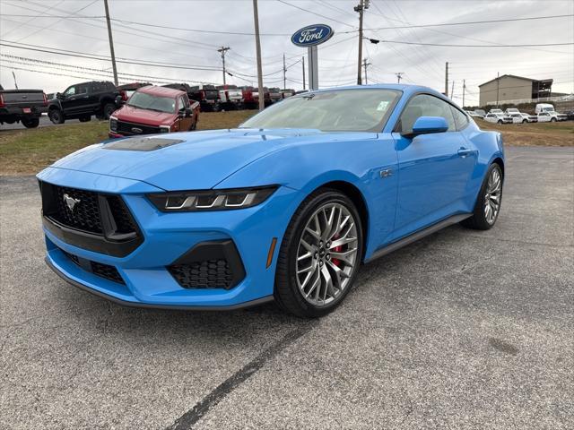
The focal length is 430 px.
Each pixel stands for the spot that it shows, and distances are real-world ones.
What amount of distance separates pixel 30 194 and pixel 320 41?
39.2 feet

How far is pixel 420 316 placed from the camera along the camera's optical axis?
254 cm

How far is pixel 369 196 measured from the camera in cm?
269

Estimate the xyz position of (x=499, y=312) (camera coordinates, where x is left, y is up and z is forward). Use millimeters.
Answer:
(-1293, -593, 2592)

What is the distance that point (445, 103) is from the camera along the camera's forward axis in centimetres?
408

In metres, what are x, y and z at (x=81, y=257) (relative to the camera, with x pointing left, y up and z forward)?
(1.11, -0.23, 2.30)

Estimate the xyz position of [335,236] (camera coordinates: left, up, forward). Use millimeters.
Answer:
(-296, -128, 2574)

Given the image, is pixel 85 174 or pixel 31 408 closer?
pixel 31 408

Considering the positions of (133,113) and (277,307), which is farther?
(133,113)

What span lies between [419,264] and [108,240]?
2367mm

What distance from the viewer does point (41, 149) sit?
11688 mm

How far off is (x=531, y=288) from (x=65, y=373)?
9.54 feet

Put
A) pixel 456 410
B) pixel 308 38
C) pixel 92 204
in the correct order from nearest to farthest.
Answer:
pixel 456 410
pixel 92 204
pixel 308 38

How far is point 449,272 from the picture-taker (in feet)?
10.7

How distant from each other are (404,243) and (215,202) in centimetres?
168

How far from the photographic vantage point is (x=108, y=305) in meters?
2.69

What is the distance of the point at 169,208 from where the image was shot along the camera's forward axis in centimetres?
201

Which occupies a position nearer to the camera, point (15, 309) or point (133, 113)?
point (15, 309)

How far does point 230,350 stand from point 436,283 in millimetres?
1619

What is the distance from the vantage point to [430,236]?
166 inches

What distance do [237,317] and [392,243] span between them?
1.26 meters

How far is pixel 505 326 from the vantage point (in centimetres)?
242

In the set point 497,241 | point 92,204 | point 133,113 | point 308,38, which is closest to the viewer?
point 92,204
